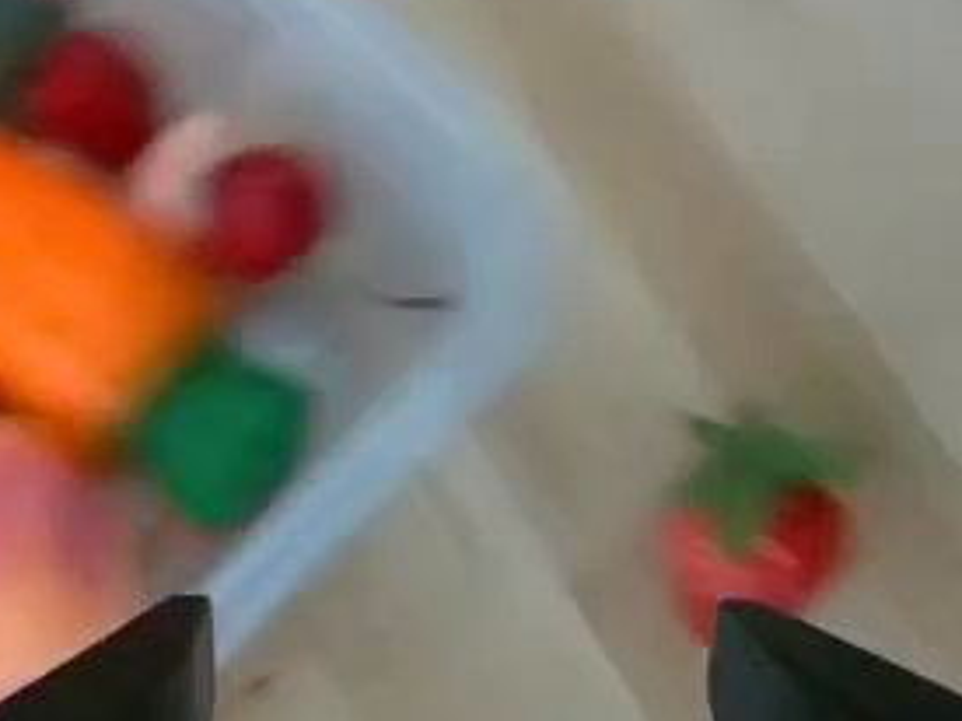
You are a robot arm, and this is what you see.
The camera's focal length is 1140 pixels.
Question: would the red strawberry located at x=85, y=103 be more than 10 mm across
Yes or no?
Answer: Yes.

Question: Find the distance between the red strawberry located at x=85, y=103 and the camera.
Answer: Close to 20.9 cm.

